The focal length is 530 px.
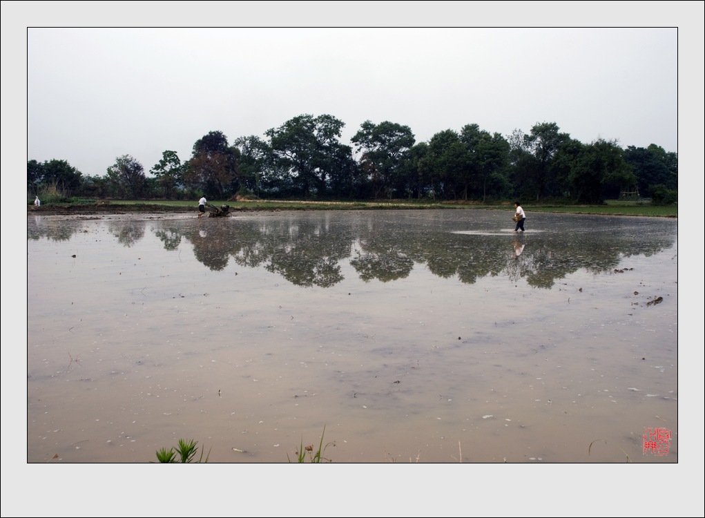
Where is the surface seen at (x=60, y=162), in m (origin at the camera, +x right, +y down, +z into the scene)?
(-23.23, -7.66, 42.47)

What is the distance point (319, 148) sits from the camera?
66.2 meters

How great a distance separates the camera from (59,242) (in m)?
16.9

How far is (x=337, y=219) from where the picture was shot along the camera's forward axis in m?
32.7

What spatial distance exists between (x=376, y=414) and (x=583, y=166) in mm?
50360

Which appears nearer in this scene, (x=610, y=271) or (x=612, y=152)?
(x=610, y=271)

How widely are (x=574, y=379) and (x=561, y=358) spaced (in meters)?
0.58

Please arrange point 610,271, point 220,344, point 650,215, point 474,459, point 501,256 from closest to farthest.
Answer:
point 474,459 < point 220,344 < point 610,271 < point 501,256 < point 650,215

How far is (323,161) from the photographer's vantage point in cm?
6425

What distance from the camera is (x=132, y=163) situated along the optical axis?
52938 millimetres

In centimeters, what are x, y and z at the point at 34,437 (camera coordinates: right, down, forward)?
(-242, 136, 406)

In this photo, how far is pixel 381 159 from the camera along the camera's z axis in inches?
2534

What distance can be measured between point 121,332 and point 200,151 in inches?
2617

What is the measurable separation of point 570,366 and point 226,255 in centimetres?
1028

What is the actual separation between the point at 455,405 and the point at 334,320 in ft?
9.61

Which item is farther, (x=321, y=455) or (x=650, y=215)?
(x=650, y=215)

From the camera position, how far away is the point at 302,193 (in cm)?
6588

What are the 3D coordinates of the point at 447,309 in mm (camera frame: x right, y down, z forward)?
(1378, 729, 7781)

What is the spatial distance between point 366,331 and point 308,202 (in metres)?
50.8

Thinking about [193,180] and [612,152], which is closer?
[612,152]

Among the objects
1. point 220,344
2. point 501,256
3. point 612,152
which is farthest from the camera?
point 612,152

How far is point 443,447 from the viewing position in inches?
152

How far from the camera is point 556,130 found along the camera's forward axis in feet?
188
